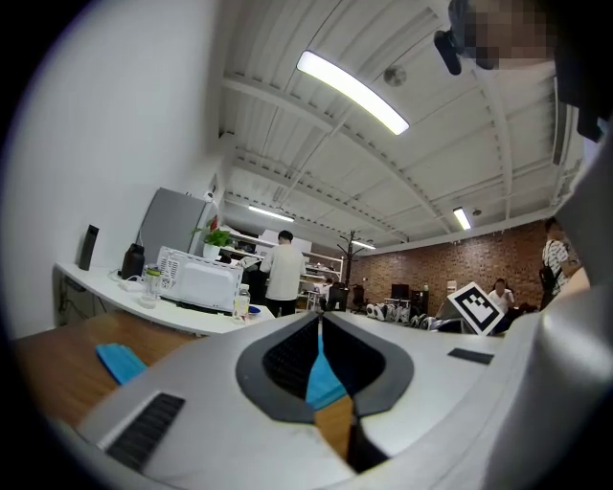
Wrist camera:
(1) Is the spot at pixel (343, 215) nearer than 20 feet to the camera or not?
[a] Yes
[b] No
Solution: a
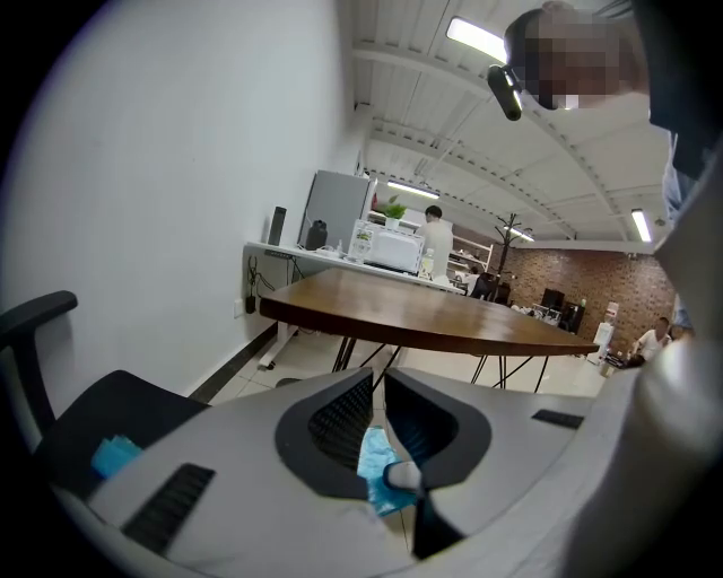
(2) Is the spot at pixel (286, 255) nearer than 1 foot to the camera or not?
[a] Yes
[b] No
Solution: b
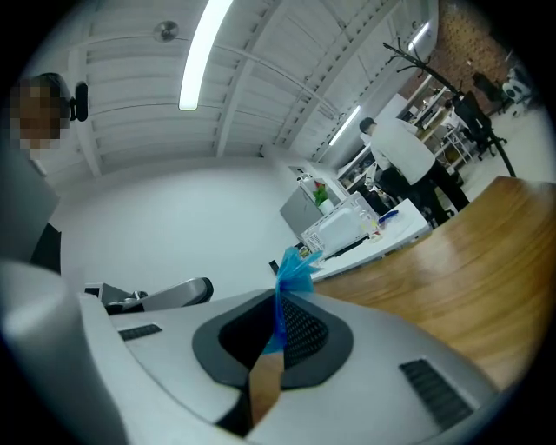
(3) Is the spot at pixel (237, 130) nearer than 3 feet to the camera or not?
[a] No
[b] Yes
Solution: a
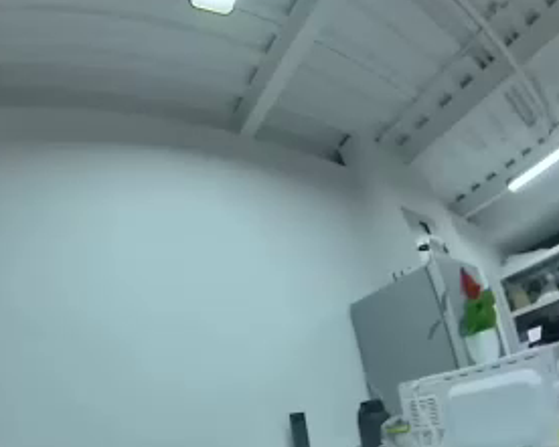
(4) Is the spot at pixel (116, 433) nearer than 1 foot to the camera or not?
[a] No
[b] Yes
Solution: a
